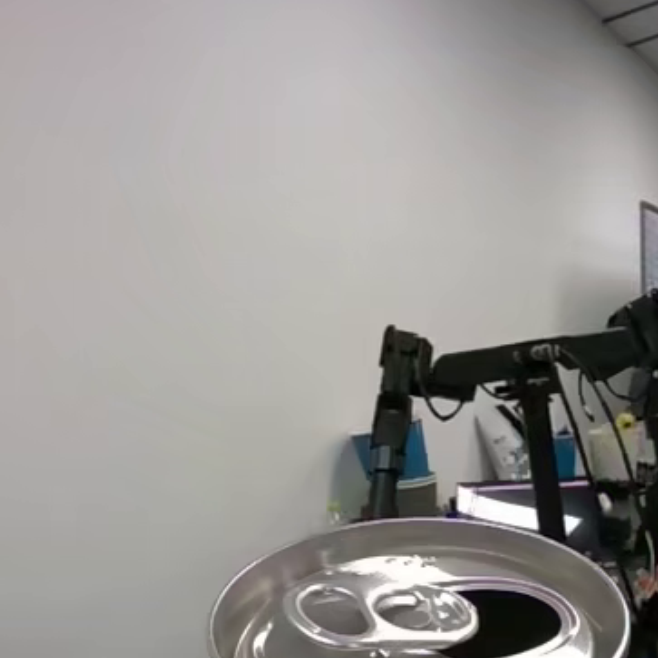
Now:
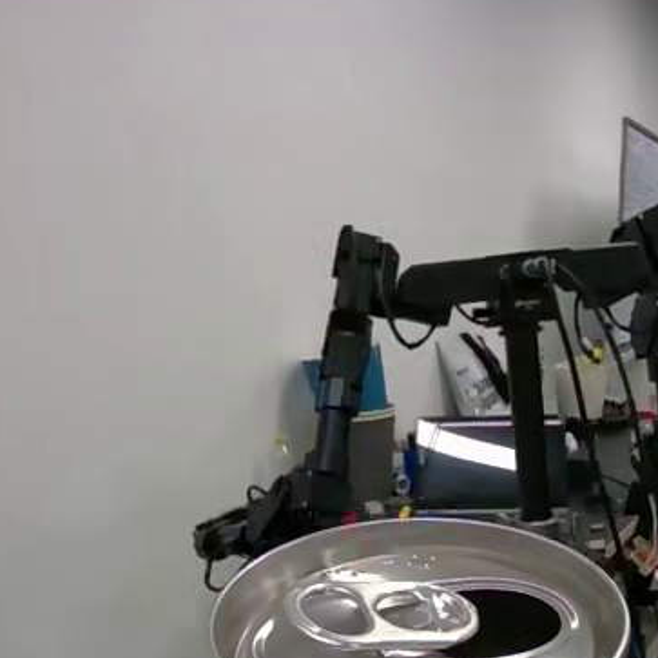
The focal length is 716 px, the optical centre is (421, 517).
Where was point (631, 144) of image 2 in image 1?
[650, 225]
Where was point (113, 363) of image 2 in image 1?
[187, 444]
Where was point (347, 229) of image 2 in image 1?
[390, 328]
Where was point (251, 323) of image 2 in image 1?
[305, 405]
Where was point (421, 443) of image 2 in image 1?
[461, 507]
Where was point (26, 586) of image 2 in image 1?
[112, 642]
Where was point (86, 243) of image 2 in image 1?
[166, 344]
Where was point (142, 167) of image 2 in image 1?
[212, 278]
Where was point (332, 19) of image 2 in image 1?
[371, 141]
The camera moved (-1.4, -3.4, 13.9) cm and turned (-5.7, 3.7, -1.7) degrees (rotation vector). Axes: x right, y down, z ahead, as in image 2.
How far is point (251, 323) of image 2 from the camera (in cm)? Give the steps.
In image 1: (305, 405)
Lens distortion: small
With the camera's turn undone = (305, 405) rotated by (5.7, -3.7, 1.7) degrees = (259, 324)
Disparity in x = 259 - 251 = 8 px, too small to triangulate
Depth: about 163.1 cm
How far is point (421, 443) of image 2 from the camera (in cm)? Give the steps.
In image 1: (461, 507)
Lens distortion: small
With the camera's turn undone = (461, 507) rotated by (5.7, -3.7, 1.7) degrees = (416, 436)
Disparity in y = 436 - 443 = -7 px, too small to triangulate
Depth: about 174.4 cm
